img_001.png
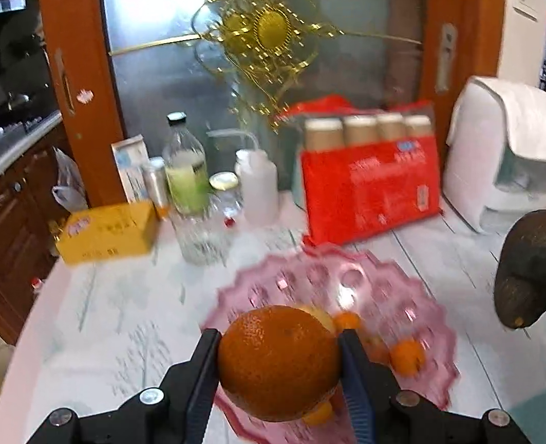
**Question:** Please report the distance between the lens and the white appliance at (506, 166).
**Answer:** 43.3 centimeters, roughly.

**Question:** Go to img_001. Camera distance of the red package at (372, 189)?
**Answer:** I'd say 47.6 centimeters.

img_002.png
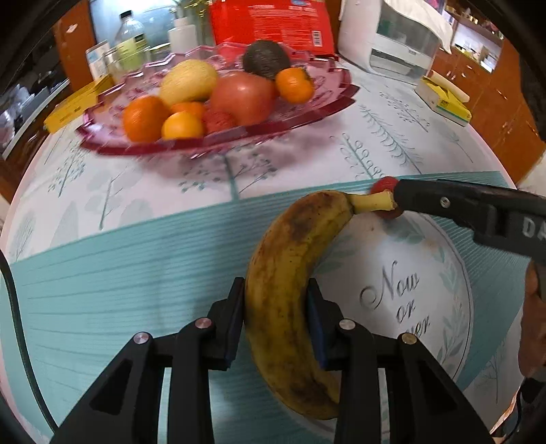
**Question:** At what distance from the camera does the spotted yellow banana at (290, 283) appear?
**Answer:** 9.9 centimeters, roughly.

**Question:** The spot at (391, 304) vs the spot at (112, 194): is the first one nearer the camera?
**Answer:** Yes.

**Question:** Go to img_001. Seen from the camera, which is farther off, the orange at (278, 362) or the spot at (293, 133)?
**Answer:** the spot at (293, 133)

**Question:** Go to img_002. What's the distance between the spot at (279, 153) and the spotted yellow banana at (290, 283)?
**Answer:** 13.1 centimeters

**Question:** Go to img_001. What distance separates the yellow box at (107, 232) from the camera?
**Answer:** About 48.8 centimeters from the camera.

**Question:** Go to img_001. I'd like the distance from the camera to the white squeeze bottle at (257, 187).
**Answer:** I'd say 52.7 centimeters.

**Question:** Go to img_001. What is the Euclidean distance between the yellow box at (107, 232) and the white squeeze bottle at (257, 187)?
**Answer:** 27.0 centimeters

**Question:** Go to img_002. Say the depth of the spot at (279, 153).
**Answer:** Somewhere near 18.7 centimeters.

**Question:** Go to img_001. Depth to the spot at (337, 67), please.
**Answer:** Depth: 54.8 centimeters.

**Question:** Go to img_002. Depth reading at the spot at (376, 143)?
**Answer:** About 20.9 centimeters.

